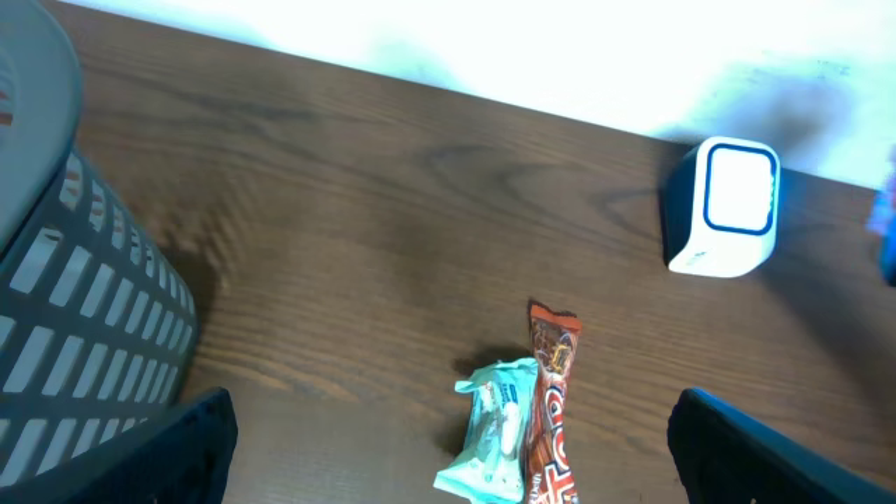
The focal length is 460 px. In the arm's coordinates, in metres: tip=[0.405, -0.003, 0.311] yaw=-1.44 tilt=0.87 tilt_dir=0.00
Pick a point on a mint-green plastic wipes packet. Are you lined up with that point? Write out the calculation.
Mint-green plastic wipes packet: pixel (483, 476)
Where the gripper would land if lowered vertically: (391, 437)
Offset right in the image ≈ 0.071 m
Offset up in the image ≈ -0.027 m
Image right, in the arm's axes = (cos(yaw), sin(yaw)) = (cos(-1.44), sin(-1.44)) = (0.130, -0.991)
Image up, in the arm's axes = (-sin(yaw), cos(yaw)) = (0.991, 0.130)
Move = offset right × image right + offset up × image up = 0.071 × (0.130, -0.991) + (-0.027) × (0.991, 0.130) = (-0.018, -0.074) m
New position = tip + move = (0.405, -0.003) + (-0.018, -0.074) = (0.387, -0.077) m
Distance to move = √((-0.018)² + (-0.074)²) = 0.076 m
Lined up (within 0.02 m)? 0.076 ≥ 0.02, so no
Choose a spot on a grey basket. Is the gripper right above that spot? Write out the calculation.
Grey basket: pixel (98, 308)
Where the gripper would land if lowered vertically: (391, 437)
Offset right in the image ≈ -0.155 m
Offset up in the image ≈ 0.055 m
Image right, in the arm's axes = (cos(yaw), sin(yaw)) = (cos(-1.44), sin(-1.44)) = (0.130, -0.991)
Image up, in the arm's axes = (-sin(yaw), cos(yaw)) = (0.991, 0.130)
Move = offset right × image right + offset up × image up = -0.155 × (0.130, -0.991) + 0.055 × (0.991, 0.130) = (0.034, 0.161) m
New position = tip + move = (0.405, -0.003) + (0.034, 0.161) = (0.439, 0.158) m
Distance to move = √(0.034² + 0.161²) = 0.165 m
Lined up (within 0.02 m)? 0.165 ≥ 0.02, so no
